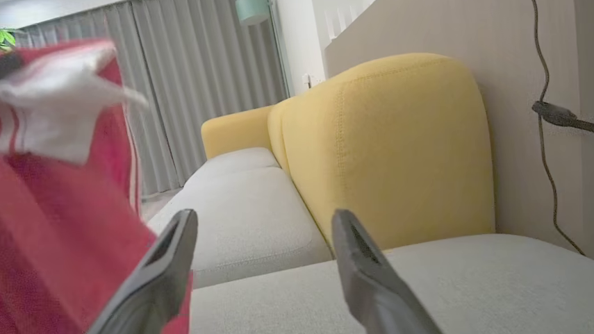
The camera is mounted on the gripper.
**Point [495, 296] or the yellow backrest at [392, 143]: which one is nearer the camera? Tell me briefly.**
Point [495, 296], by the look of it.

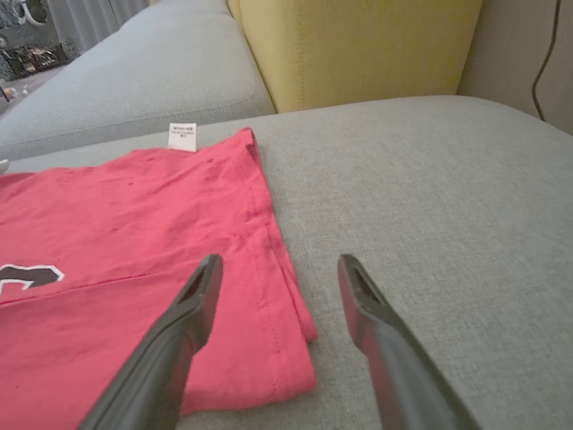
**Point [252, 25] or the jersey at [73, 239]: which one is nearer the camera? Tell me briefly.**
The jersey at [73, 239], by the look of it.

